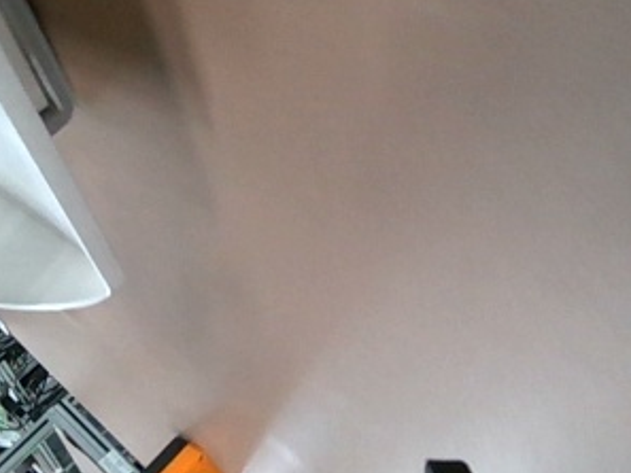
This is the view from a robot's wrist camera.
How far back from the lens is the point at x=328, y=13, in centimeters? 29.4
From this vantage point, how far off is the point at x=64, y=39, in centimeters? 46.1
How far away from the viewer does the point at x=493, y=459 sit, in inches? 18.0
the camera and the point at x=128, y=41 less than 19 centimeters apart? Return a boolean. false
